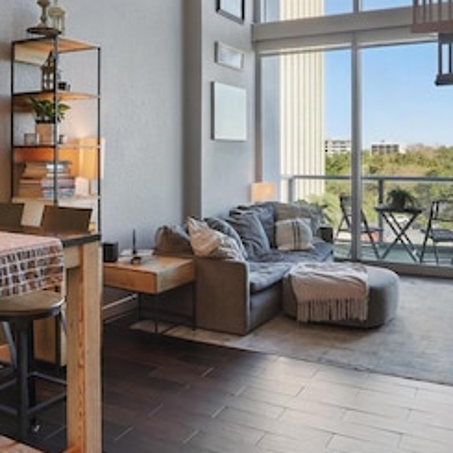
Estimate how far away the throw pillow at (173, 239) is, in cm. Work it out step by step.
Edge pixels: (153, 248), (192, 248)
Real size ≈ 31.0 cm
Size in the image = 192 − 153 = 39 px
Focal length ≈ 530 px
Distance from the camera = focal length × real size / size in the image = 530 × 31.0 / 39 = 421.3 cm
